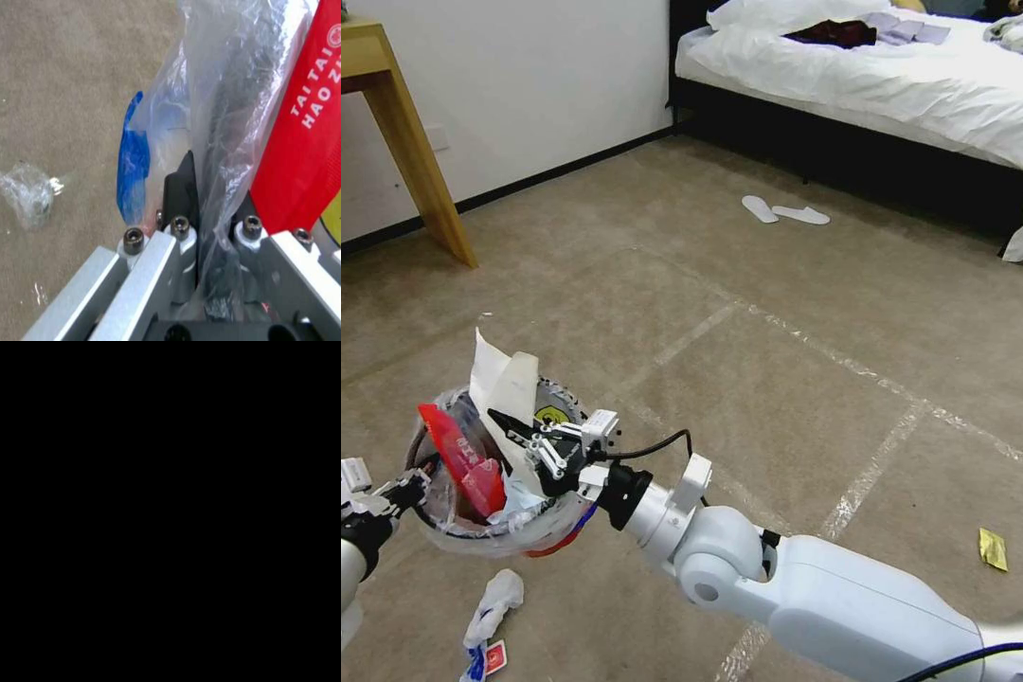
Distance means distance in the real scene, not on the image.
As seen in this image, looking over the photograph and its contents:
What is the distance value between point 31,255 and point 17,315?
81 millimetres

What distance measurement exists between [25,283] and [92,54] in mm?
519

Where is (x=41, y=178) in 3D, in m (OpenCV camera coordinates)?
(-0.261, 0.012, 0.477)

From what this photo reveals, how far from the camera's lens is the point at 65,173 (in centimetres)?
55.3

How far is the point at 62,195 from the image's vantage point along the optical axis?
0.529 meters

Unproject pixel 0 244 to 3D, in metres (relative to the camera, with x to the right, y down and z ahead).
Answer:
(-0.319, 0.105, 0.444)

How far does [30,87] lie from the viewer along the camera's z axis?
0.592 meters

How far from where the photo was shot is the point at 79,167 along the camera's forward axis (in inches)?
22.62

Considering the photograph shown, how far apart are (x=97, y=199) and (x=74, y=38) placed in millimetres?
403

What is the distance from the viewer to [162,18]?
3.214 feet

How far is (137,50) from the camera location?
2.731ft

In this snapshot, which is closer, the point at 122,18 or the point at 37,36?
the point at 37,36

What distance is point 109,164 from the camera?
61.9 centimetres

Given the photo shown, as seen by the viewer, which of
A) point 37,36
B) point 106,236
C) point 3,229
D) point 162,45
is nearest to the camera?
point 3,229

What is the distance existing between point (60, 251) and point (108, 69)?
0.447 meters

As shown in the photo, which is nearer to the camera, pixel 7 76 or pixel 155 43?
pixel 7 76

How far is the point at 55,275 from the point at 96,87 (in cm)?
40.5

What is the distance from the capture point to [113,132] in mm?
661

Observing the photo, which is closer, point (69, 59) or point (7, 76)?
point (7, 76)

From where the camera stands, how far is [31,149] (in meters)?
0.535

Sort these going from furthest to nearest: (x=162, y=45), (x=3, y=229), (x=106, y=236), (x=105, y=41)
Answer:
(x=162, y=45) → (x=105, y=41) → (x=106, y=236) → (x=3, y=229)

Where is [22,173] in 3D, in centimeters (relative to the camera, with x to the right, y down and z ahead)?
(-29.6, 0.5, 47.0)

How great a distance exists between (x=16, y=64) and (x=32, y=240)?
352mm
